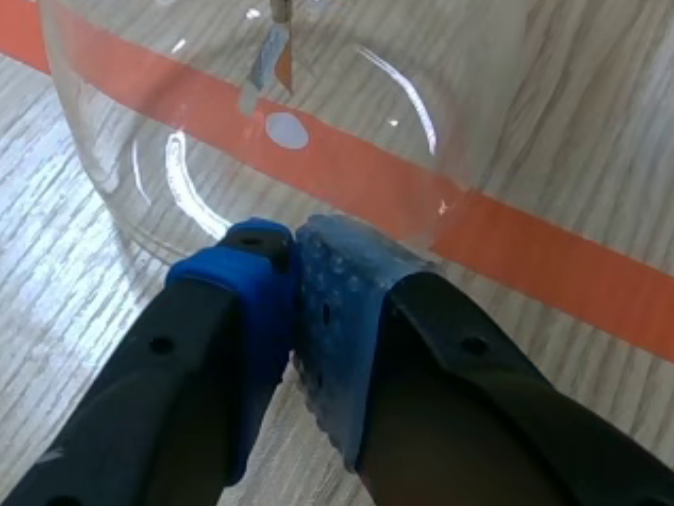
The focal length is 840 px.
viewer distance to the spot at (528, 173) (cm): 20.7
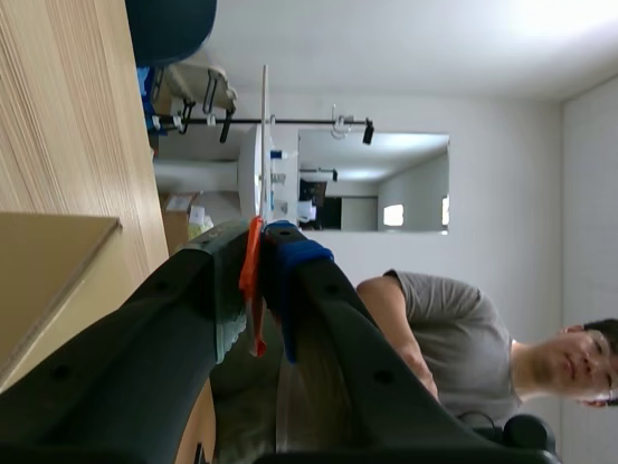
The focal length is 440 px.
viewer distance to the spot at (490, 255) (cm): 245.7
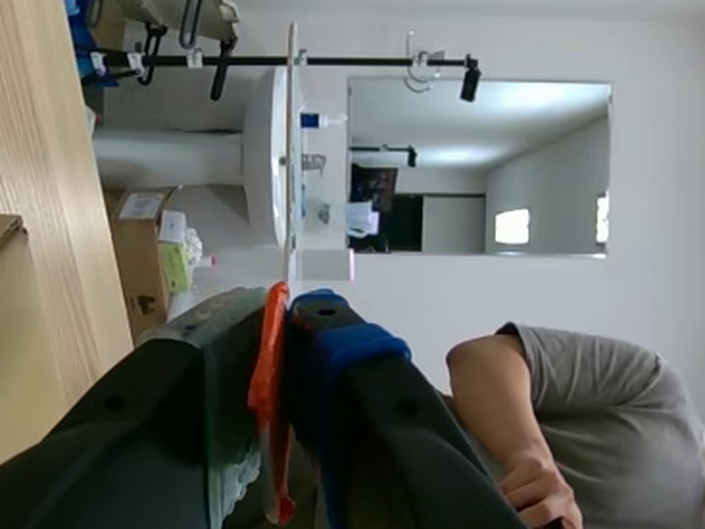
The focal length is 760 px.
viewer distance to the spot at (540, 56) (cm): 242.5
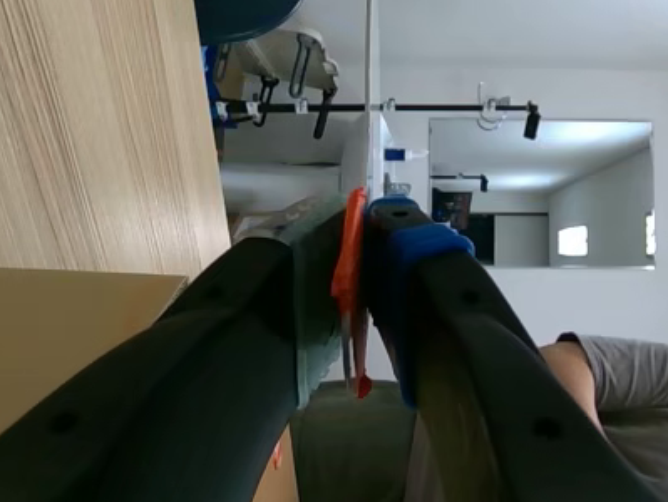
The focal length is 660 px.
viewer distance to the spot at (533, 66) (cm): 234.1
